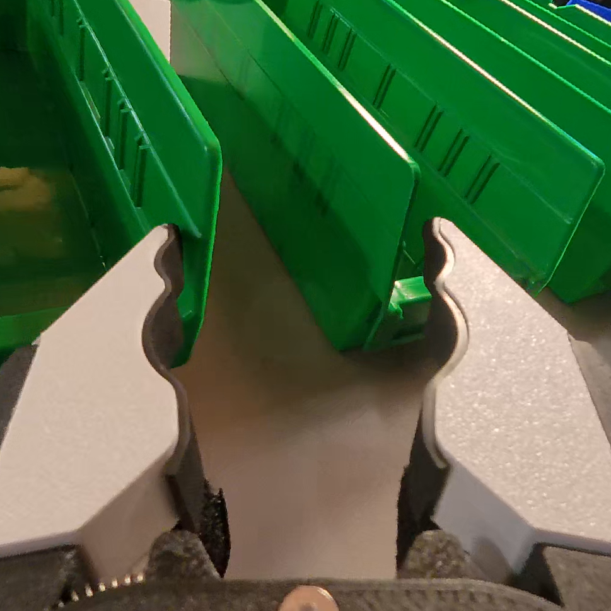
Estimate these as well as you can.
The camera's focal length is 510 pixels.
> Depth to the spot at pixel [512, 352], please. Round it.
3 inches
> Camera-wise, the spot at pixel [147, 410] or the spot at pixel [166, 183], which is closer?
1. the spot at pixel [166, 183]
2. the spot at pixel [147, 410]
2. the spot at pixel [147, 410]
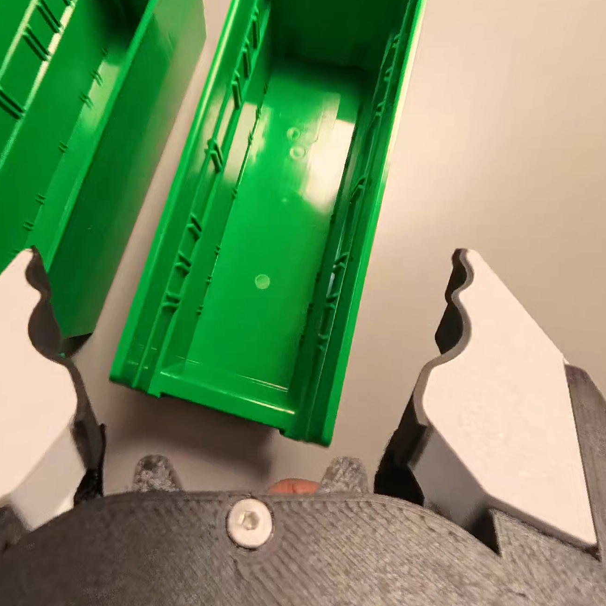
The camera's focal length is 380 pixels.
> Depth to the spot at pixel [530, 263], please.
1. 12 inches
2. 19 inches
1. 12 inches
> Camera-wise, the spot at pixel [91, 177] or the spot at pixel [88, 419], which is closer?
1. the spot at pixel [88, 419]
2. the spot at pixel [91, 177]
1. the spot at pixel [88, 419]
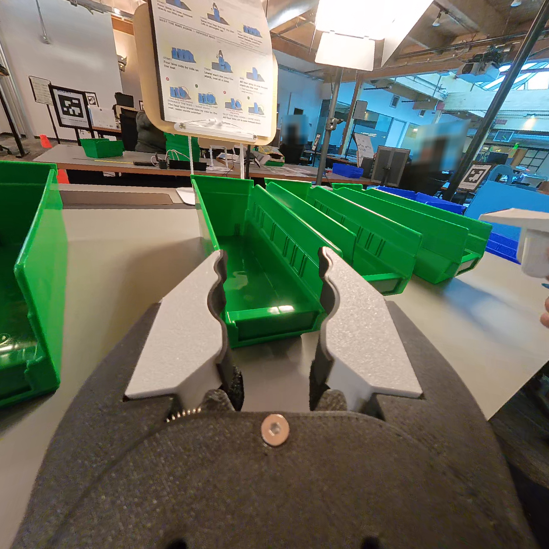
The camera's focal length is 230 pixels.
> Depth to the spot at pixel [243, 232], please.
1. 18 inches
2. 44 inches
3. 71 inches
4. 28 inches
1. 18 inches
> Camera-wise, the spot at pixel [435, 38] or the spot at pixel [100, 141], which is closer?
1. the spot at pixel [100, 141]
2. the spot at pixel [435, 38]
1. the spot at pixel [100, 141]
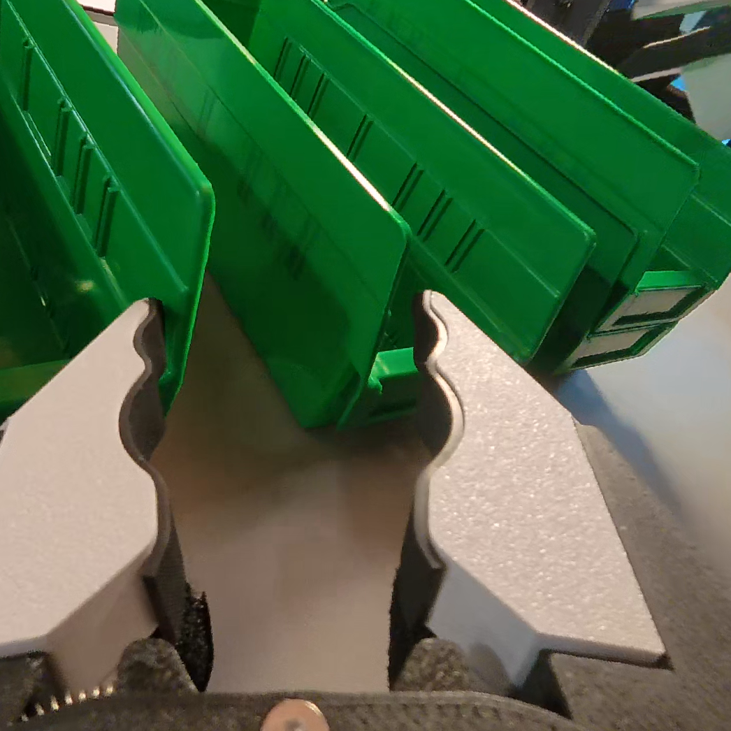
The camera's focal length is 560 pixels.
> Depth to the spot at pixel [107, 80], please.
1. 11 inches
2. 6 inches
2. 6 inches
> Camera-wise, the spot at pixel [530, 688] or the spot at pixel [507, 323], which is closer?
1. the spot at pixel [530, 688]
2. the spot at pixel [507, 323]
1. the spot at pixel [530, 688]
